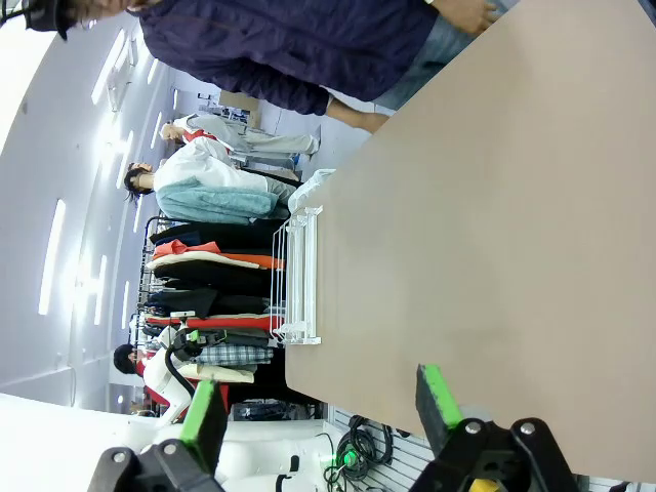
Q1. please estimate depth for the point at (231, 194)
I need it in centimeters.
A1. 168.4 centimeters

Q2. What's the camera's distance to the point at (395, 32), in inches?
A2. 25.0 inches

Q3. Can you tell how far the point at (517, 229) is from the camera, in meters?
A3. 0.449 meters

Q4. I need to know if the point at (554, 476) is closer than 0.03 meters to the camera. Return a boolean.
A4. false

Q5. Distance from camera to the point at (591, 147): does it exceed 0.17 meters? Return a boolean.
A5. true

